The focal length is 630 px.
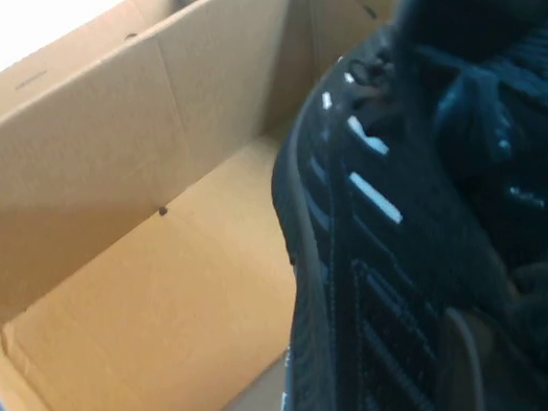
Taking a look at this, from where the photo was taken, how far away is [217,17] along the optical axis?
1.322 ft

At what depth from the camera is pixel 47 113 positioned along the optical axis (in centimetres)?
34.8

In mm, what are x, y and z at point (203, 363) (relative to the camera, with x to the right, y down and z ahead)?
(-41, 91, 362)

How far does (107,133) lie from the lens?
15.02 inches

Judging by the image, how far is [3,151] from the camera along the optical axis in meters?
0.339

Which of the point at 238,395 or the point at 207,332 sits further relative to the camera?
the point at 207,332

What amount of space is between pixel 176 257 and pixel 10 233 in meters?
0.103

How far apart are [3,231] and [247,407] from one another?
20.4 centimetres

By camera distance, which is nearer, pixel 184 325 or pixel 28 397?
pixel 28 397

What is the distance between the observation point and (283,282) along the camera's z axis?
0.396 meters

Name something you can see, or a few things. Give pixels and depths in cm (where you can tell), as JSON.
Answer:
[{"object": "shoe", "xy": [398, 273]}, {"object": "box", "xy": [138, 273], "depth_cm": 41.0}]

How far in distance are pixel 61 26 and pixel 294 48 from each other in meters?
0.210

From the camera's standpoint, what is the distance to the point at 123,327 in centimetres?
38.3

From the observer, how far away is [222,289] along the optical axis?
0.396 metres

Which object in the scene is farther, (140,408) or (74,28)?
(74,28)

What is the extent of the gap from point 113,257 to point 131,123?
0.092 m

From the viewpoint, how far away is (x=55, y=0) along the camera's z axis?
20.63 inches

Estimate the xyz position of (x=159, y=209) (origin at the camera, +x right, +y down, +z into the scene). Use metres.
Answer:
(-0.080, 0.003, 0.443)
